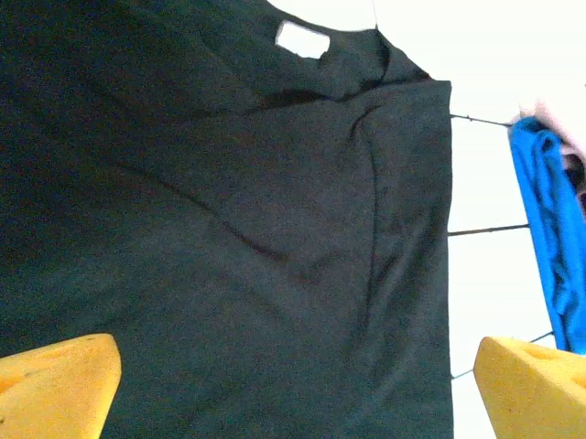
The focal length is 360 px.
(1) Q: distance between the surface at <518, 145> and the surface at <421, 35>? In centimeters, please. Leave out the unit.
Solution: 14.1
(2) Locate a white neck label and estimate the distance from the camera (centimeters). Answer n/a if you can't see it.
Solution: <302, 38>, 22.9 centimeters
